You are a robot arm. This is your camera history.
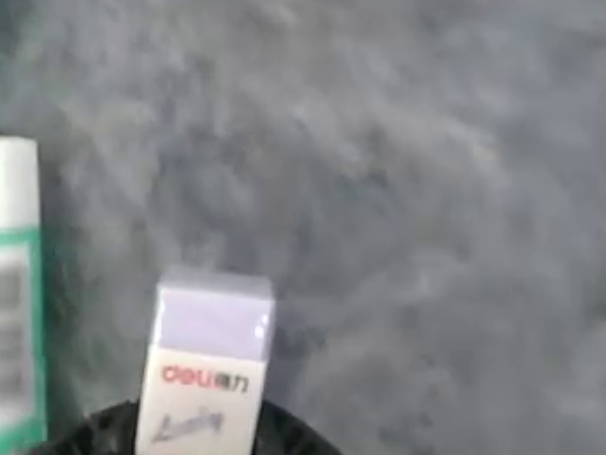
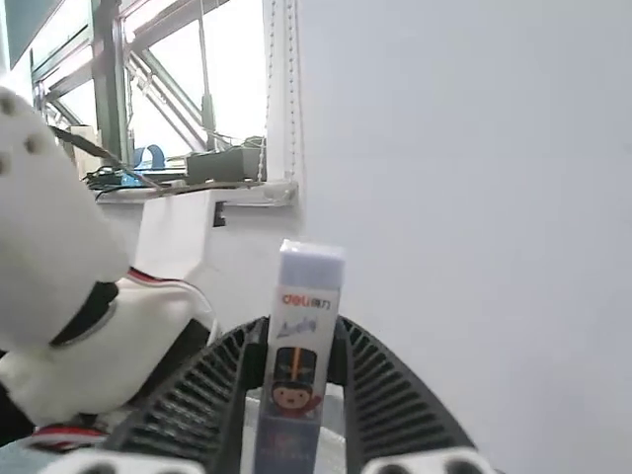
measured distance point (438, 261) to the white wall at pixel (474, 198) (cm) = 7.5
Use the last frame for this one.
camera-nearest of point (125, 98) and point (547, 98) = point (547, 98)
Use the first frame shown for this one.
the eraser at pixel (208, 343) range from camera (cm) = 10.9
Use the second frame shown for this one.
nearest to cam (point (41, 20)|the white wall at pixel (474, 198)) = white wall at pixel (474, 198)
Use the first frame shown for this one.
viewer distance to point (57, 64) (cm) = 12.5
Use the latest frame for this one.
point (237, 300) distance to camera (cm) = 71.1
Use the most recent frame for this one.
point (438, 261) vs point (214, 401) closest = point (214, 401)
